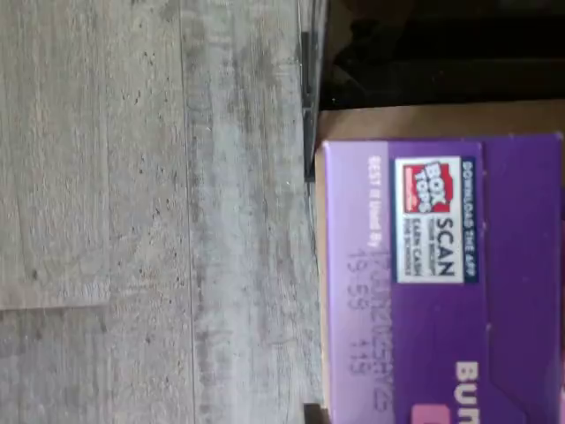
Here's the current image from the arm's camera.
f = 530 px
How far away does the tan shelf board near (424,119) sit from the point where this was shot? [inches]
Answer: Its depth is about 12.2 in.
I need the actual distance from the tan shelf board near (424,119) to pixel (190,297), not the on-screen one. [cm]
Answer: ~19.8 cm
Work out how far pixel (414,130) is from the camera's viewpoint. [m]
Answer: 0.311 m, roughly.
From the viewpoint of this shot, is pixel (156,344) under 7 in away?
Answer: no
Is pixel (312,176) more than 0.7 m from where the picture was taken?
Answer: no
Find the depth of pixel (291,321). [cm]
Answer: Somewhere near 37.6 cm.
